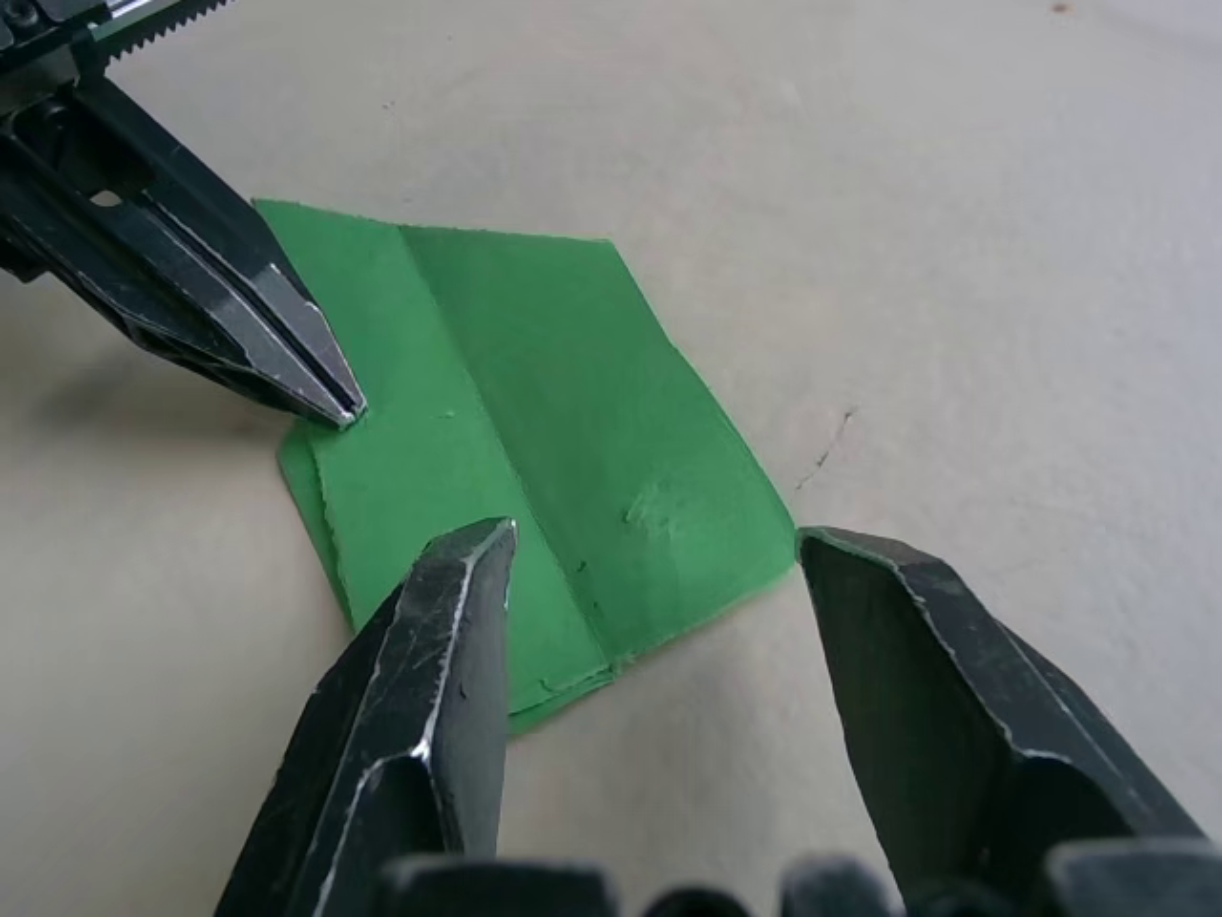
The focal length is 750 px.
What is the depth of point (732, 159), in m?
0.17
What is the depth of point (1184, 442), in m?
0.12
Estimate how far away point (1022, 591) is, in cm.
11.6
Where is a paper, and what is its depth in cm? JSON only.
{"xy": [531, 396], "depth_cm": 14.8}
